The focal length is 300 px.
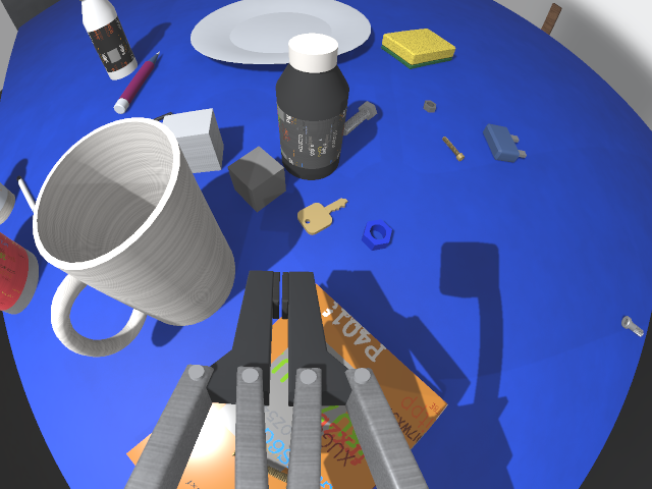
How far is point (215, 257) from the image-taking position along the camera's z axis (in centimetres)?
15.9

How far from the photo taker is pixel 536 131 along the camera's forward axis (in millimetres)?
309

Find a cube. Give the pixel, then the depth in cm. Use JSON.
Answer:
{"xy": [258, 178], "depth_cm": 20.6}

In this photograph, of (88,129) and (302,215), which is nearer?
(302,215)

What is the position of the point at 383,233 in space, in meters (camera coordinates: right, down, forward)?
(0.043, -0.008, 0.225)

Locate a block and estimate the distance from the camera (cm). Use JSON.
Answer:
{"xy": [198, 139], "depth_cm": 20.6}

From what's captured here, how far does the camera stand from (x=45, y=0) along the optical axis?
0.570 m

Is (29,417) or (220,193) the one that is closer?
(220,193)

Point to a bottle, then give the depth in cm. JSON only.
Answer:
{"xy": [312, 107], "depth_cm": 17.5}

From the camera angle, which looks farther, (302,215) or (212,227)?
(302,215)

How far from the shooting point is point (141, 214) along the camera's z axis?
0.178m

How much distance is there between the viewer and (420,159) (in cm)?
26.4

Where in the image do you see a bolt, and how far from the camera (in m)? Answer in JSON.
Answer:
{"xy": [359, 118], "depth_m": 0.264}

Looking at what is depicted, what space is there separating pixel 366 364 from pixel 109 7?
46.3 cm

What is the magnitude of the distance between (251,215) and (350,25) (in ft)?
1.069

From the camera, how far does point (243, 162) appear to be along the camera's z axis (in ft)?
0.695

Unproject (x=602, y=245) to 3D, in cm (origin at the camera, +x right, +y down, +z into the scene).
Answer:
(31.9, 0.1, 24.8)

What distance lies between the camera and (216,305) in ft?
0.616

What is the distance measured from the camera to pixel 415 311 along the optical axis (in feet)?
0.676

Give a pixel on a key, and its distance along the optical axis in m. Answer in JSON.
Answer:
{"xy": [319, 216], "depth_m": 0.227}

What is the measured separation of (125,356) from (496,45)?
67.6cm

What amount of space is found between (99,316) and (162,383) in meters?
0.076

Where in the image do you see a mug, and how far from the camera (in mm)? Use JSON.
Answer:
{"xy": [109, 209], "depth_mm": 151}
